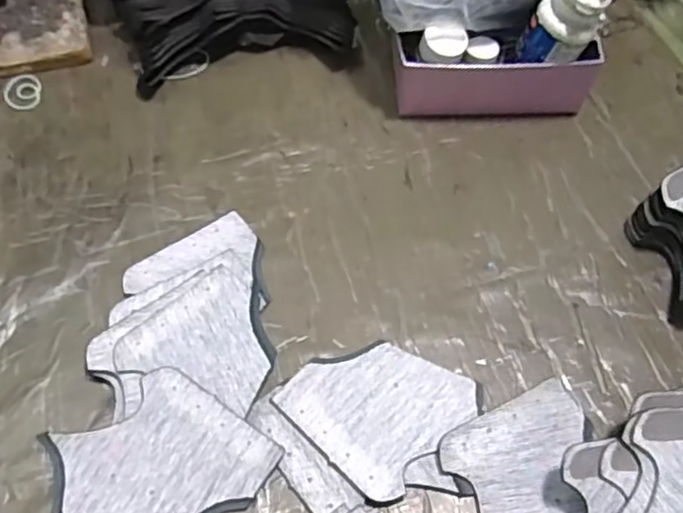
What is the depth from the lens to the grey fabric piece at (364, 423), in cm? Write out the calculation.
Edges: (291, 378), (406, 492)
Actual size across the view ≈ 11.2 cm
Size in pixels = sqrt((406 - 291)^2 + (492 - 378)^2) = 162 px
Focal length ≈ 650 px
Depth = focal length * actual size / size in pixels = 650 * 11.2 / 162 = 44.9 cm
